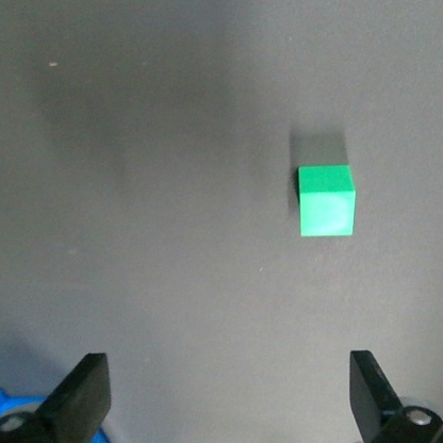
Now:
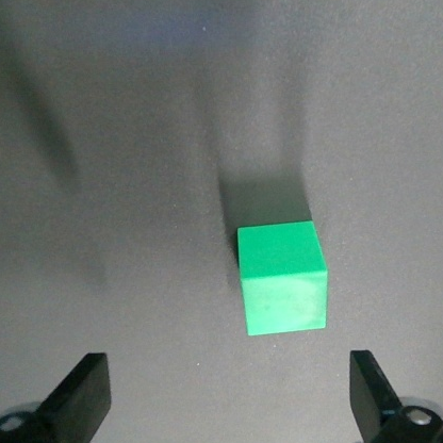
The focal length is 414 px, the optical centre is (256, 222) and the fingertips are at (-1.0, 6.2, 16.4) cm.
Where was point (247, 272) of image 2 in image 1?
[304, 190]
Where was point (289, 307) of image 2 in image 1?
[329, 216]
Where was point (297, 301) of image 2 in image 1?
[335, 213]
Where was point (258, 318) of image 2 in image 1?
[308, 223]
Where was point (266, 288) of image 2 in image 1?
[315, 201]
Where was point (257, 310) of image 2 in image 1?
[308, 217]
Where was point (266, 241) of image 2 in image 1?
[317, 173]
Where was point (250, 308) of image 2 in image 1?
[304, 215]
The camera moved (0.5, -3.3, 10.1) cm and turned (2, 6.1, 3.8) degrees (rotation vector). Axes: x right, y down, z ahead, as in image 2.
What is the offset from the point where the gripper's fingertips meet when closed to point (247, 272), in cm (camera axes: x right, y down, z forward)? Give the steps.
Match in image 1: (304, 190)
Lens distortion: small
With the camera's turn undone = (304, 190) rotated by (-2, -6.1, -3.8) degrees = (258, 203)
Disparity in y = 203 - 272 = -69 px
Pixels from centre = 203 - 222 = -19 px
Depth = (focal length * move down - pixels from centre * move ahead) / disparity = (414 * (-3.3) - (-19) * 10.1) / (-69) = (-1366.2 - (-191.9)) / (-69) = -1174.3 / (-69) = 17.0 cm
Right of the camera = (x - centre x) * depth / focal length = (247 - 256) * 17.0 / 414 = -0.4 cm
Down from the camera = (y - centre y) * depth / focal length = (272 - 222) * 17.0 / 414 = 2.1 cm
Offset = (right, down, depth) - fingertips = (-0.4, 2.1, 17.0) - (-1.0, 6.2, 16.4) = (0.6, -4.1, 0.6) cm
Between the fingers? no
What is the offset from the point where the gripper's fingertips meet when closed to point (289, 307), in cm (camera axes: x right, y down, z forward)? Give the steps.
Match in image 1: (329, 216)
Lens distortion: small
With the camera's turn undone = (329, 216) rotated by (-2, -6.1, -3.8) degrees = (284, 227)
Disparity in y = 227 - 307 = -80 px
Pixels from centre = 227 - 222 = 5 px
Depth = (focal length * move down - pixels from centre * move ahead) / disparity = (414 * (-3.3) - 5 * 10.1) / (-80) = (-1366.2 - 50.5) / (-80) = -1416.7 / (-80) = 17.7 cm
Right of the camera = (x - centre x) * depth / focal length = (289 - 256) * 17.7 / 414 = 1.4 cm
Down from the camera = (y - centre y) * depth / focal length = (307 - 222) * 17.7 / 414 = 3.6 cm
Offset = (right, down, depth) - fingertips = (1.4, 3.6, 17.7) - (-1.0, 6.2, 16.4) = (2.4, -2.6, 1.3) cm
Between the fingers? no
